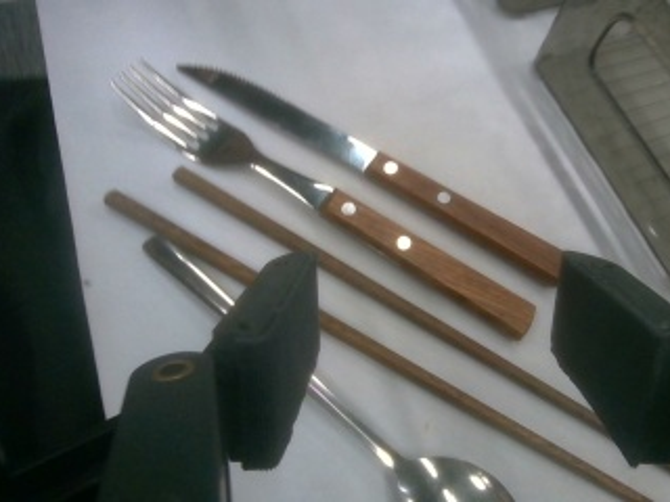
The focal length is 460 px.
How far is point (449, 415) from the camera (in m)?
0.175
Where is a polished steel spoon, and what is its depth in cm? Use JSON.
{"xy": [434, 477], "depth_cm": 16.7}
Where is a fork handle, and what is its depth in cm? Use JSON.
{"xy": [505, 308], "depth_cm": 18.3}
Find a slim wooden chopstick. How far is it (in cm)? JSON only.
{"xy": [197, 245], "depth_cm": 18.6}
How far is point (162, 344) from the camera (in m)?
0.172
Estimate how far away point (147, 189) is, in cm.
19.5
